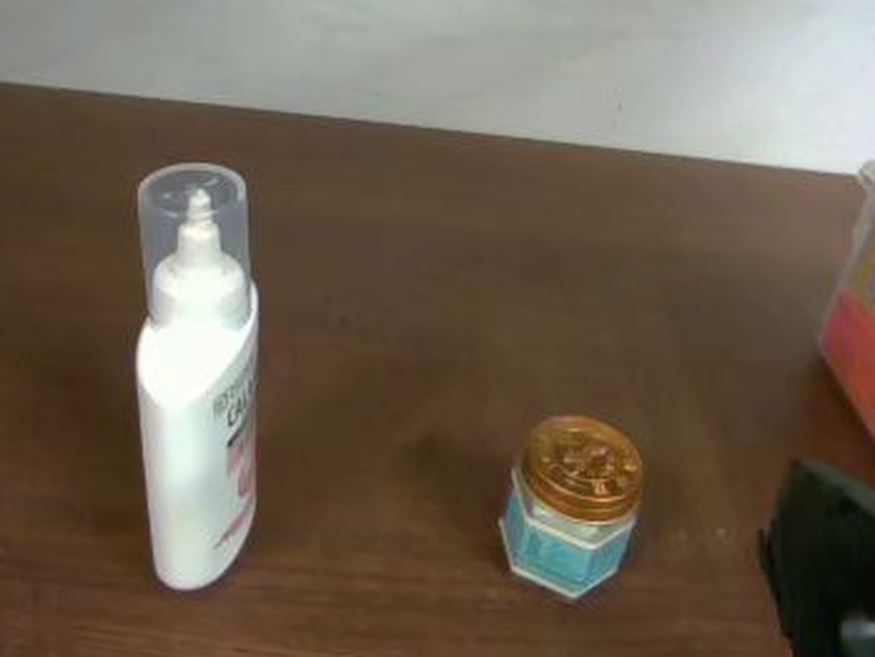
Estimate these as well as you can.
[request] how long the small gold-lidded jar is (inches)? Digits only.
[reply] 2.3
[request] Check whether the white bottle measures more than 0.86 inches from side to side.
[reply] yes
[request] Tell me if the small gold-lidded jar is wider than 3 inches.
[reply] no
[request] Order the white bottle and the small gold-lidded jar by distance to the camera: which is closest?
[reply] white bottle
